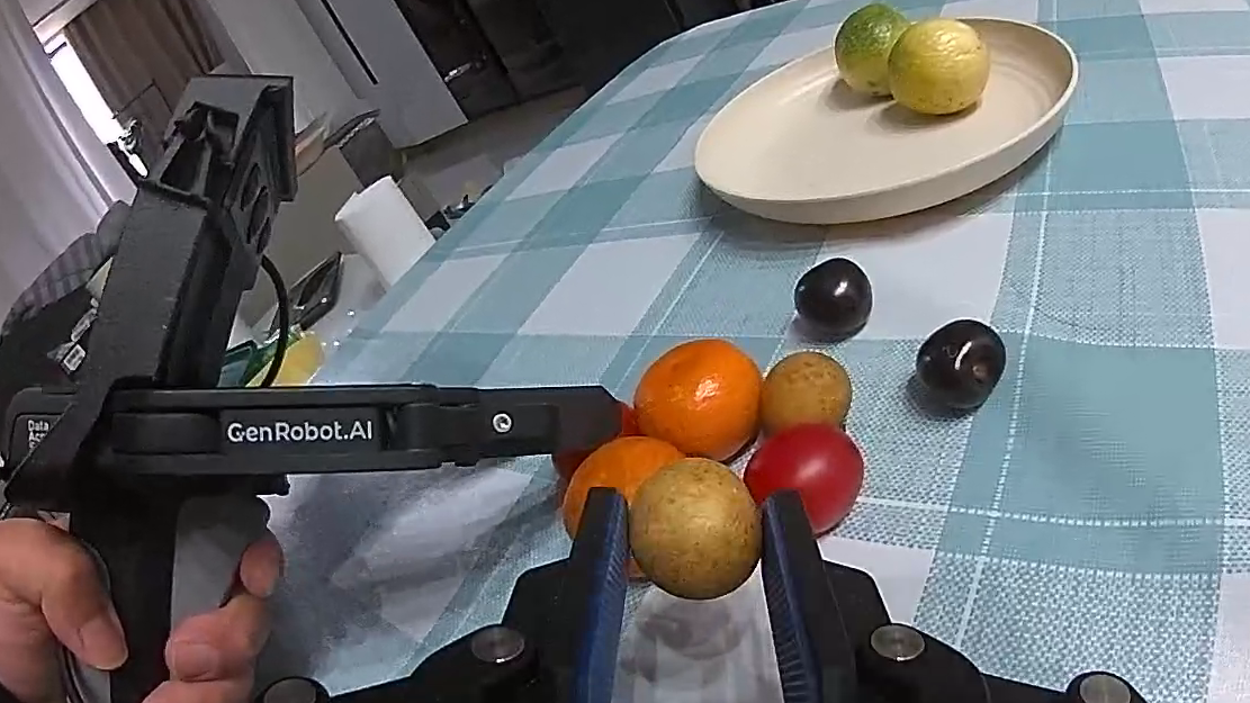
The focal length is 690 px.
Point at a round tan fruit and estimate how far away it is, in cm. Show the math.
Position in the image: (806, 388)
Edge pixels: (761, 395), (850, 385)
Apparent size = √((850 − 761)² + (395 − 385)²) = 90 px
Physical size ≈ 2.6 cm
Distance = focal length × physical size / apparent size = 690 × 2.6 / 90 = 19.9 cm
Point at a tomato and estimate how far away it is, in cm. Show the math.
Position in the image: (812, 460)
Edge pixels: (760, 445), (856, 496)
Apparent size = √((856 − 760)² + (496 − 445)²) = 109 px
Physical size ≈ 2.8 cm
Distance = focal length × physical size / apparent size = 690 × 2.8 / 109 = 17.7 cm
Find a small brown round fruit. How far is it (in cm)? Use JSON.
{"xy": [693, 521], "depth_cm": 11.5}
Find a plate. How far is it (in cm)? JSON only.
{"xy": [800, 150], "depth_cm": 34.8}
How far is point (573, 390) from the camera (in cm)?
19.9
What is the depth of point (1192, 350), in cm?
16.3
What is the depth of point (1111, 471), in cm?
15.2
